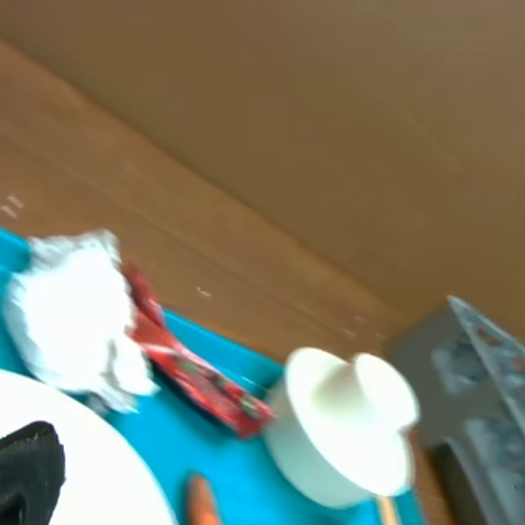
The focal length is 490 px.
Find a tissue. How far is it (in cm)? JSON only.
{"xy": [73, 310], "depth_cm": 26.9}
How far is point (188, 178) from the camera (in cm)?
57.7
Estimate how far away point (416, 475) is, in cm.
46.1
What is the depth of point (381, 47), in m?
0.540
